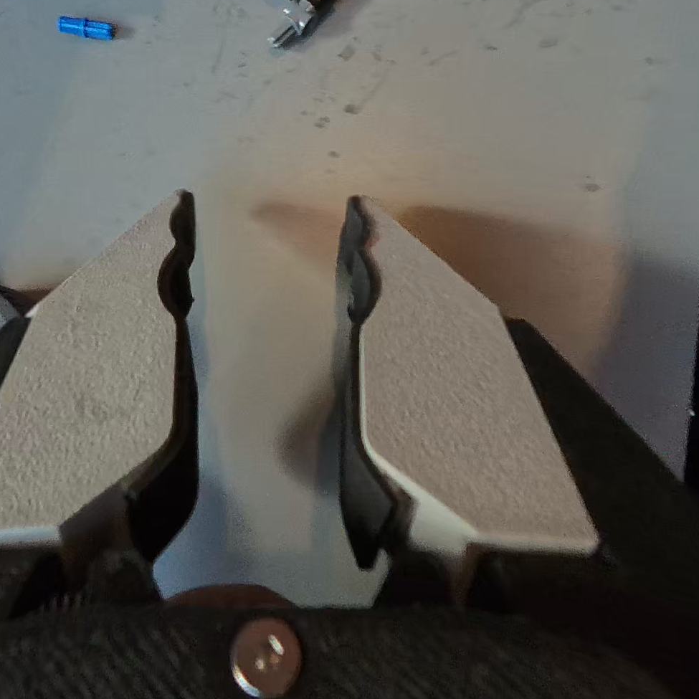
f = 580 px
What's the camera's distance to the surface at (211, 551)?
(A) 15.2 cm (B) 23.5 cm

A

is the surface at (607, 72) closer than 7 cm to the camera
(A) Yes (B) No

B

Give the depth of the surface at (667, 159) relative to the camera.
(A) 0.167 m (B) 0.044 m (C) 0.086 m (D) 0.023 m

A

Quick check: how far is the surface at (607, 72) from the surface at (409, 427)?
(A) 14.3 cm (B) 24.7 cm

A

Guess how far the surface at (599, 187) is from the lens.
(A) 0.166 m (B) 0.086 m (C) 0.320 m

A

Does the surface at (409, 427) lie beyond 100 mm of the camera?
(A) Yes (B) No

B

